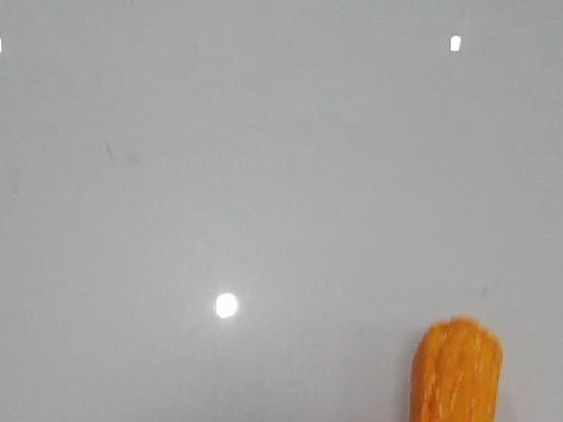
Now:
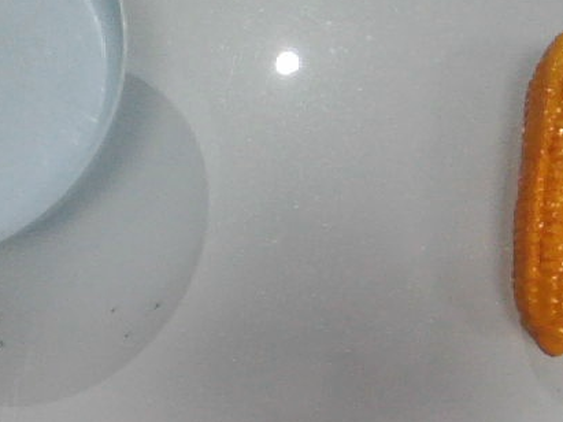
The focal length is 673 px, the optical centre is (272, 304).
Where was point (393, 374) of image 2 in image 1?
out of view
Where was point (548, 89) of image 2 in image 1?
[427, 362]
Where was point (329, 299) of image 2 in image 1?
out of view
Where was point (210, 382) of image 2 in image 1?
out of view
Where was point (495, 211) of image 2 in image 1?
out of view
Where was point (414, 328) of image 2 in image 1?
out of view
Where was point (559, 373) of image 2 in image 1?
out of view
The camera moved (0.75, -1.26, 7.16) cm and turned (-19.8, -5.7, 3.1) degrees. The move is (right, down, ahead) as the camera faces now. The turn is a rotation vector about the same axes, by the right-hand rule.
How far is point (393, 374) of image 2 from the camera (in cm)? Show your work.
In image 1: out of view, so can't triangulate
Depth by eye ≈ 30.0 cm
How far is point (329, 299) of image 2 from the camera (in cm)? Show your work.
In image 1: out of view, so can't triangulate
Depth by eye ≈ 31.3 cm
